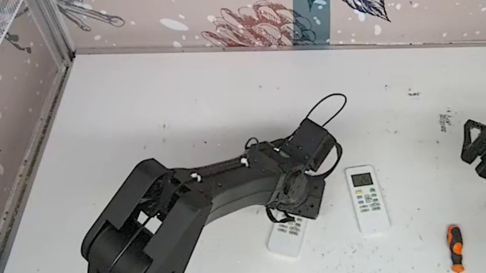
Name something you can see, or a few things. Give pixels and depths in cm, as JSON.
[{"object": "orange black screwdriver", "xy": [454, 237], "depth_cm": 91.3}, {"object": "white remote control", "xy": [371, 214], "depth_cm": 94.9}]
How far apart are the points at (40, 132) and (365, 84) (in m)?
0.724
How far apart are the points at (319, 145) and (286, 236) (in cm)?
21.7
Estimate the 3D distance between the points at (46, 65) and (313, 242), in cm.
75.6
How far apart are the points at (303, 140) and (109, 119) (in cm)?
52.4
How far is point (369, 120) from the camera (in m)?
1.097
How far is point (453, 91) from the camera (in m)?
1.160
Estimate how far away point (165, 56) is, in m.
1.249
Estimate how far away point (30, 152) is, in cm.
111.8
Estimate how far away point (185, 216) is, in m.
0.517
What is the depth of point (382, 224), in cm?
94.2
